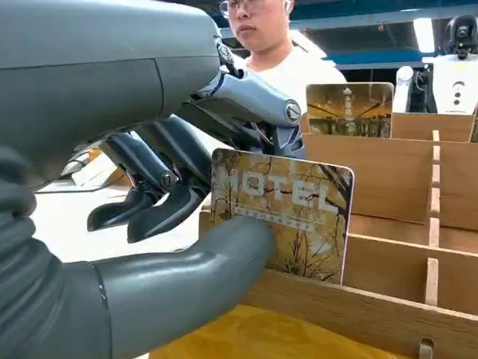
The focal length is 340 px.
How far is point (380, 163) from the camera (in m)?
0.206
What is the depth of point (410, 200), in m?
0.203
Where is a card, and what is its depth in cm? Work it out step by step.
Pixel: (348, 106)
Edges: (307, 106), (391, 110)
Apparent span = √((391 − 307)² + (110 − 106)²) = 84 px
Actual span ≈ 5.2 cm
Depth = focal length × actual span ÷ apparent span = 340 × 5.2 ÷ 84 = 21.0 cm
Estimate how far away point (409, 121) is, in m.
0.218
